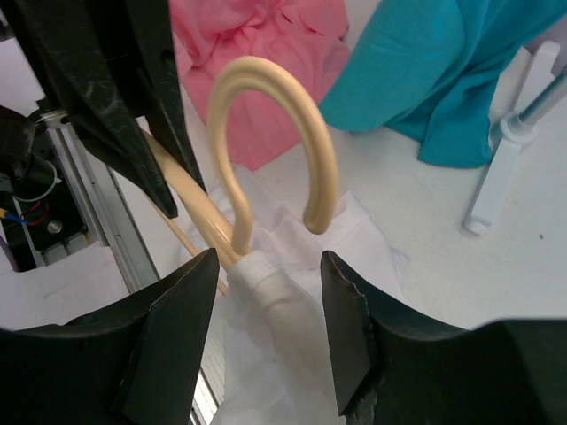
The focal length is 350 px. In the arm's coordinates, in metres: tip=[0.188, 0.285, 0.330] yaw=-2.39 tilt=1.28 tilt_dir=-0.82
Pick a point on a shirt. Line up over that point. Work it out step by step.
Shirt: at (359, 230)
Spot straight below the gripper: (269, 259)
Error right in the picture ≈ 0.102 m
Error up in the picture ≈ 0.112 m
Picture right, in the arm's axes = (cos(yaw), sin(yaw)) = (cos(-2.39), sin(-2.39)) = (-0.731, -0.683)
Picture up, in the arm's axes = (-sin(yaw), cos(yaw)) = (0.683, -0.731)
Move = error right × picture right + error up × picture up = 0.102 × (-0.731, -0.683) + 0.112 × (0.683, -0.731) = (0.002, -0.152) m
New position = tip + move = (0.188, 0.285) + (0.002, -0.152) = (0.190, 0.133) m
Length of the move = √(0.002² + (-0.152)²) = 0.152 m
Already lined up (within 0.02 m)? 0.152 ≥ 0.02, so no
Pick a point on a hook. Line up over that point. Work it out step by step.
Hook: at (318, 152)
Spot straight below the gripper: (269, 259)
Error right in the picture ≈ 0.016 m
Error up in the picture ≈ 0.010 m
Picture right, in the arm's axes = (cos(yaw), sin(yaw)) = (cos(-2.39), sin(-2.39)) = (-0.731, -0.683)
Picture up, in the arm's axes = (-sin(yaw), cos(yaw)) = (0.683, -0.731)
Move = error right × picture right + error up × picture up = 0.016 × (-0.731, -0.683) + 0.010 × (0.683, -0.731) = (-0.005, -0.018) m
New position = tip + move = (0.188, 0.285) + (-0.005, -0.018) = (0.183, 0.267) m
Length of the move = √((-0.005)² + (-0.018)²) = 0.019 m
Already lined up (within 0.02 m)? 0.019 < 0.02, so yes
